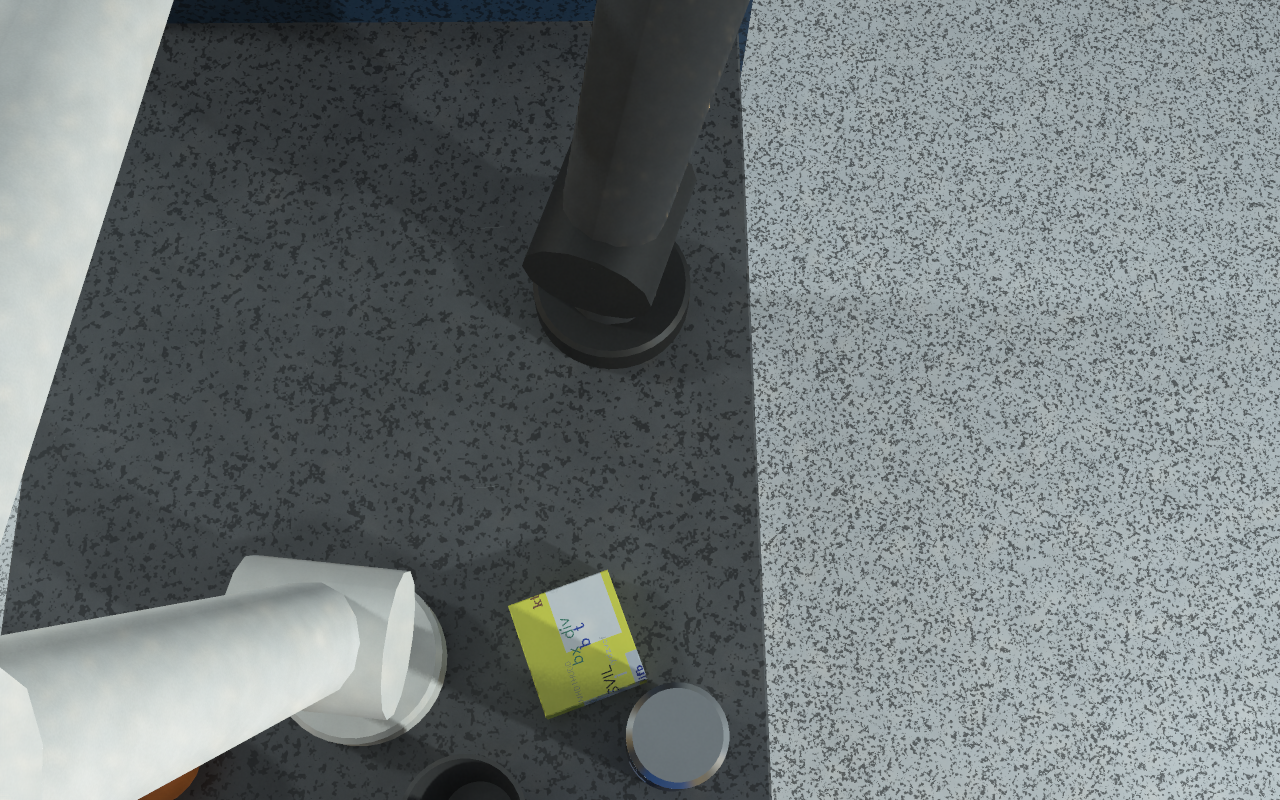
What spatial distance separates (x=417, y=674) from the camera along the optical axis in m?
0.903

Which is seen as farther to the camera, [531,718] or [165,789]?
[531,718]

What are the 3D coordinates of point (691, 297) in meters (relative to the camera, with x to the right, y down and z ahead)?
(0.042, -0.083, 1.030)

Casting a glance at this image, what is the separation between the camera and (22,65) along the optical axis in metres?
0.436

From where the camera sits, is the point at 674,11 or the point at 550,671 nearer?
the point at 674,11

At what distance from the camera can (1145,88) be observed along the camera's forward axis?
1.843 meters

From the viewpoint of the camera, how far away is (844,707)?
1573mm

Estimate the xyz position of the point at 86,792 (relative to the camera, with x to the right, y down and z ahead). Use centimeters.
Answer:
(-17.1, 12.1, 39.5)

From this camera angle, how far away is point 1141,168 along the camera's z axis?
1803 millimetres

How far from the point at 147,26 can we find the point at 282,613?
286mm

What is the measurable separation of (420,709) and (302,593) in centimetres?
22.3

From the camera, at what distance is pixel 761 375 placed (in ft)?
5.587

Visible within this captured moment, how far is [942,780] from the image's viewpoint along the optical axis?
154.8cm

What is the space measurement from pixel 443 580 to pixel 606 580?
0.412 feet

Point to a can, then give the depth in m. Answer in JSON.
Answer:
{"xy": [676, 736], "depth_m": 0.808}

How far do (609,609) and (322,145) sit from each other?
46.1 centimetres

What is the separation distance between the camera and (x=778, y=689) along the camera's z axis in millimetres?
1579

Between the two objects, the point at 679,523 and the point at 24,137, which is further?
the point at 679,523
